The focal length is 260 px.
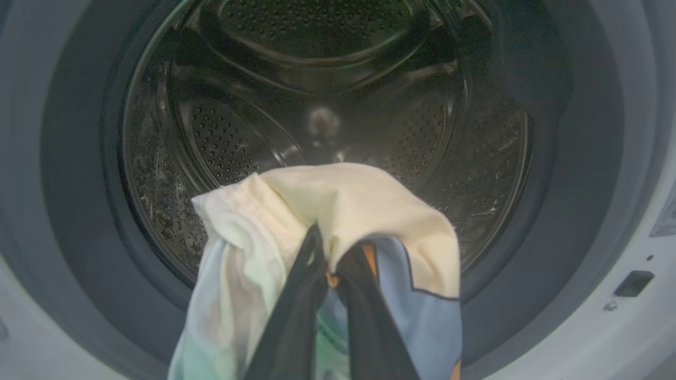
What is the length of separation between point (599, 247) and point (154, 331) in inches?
10.50

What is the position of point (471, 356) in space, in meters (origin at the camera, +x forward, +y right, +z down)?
(0.184, 0.098, 0.126)

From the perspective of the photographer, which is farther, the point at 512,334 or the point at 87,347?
the point at 512,334

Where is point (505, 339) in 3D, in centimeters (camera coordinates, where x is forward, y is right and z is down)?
(17.0, 11.4, 10.6)

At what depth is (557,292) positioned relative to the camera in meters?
0.146

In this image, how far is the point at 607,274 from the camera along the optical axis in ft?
0.415

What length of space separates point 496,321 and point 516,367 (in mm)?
28

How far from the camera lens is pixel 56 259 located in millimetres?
114

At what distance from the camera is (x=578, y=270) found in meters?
0.135

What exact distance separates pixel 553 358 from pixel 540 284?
6.4 centimetres

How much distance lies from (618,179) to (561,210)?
1.73 inches

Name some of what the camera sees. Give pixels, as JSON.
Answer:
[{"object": "open washing machine", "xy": [327, 95]}]

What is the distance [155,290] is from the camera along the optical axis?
19.0cm

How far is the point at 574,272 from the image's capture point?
5.38 inches

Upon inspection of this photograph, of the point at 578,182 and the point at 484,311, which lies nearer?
the point at 578,182

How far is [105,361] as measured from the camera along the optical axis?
130 mm

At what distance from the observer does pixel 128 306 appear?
0.157 metres
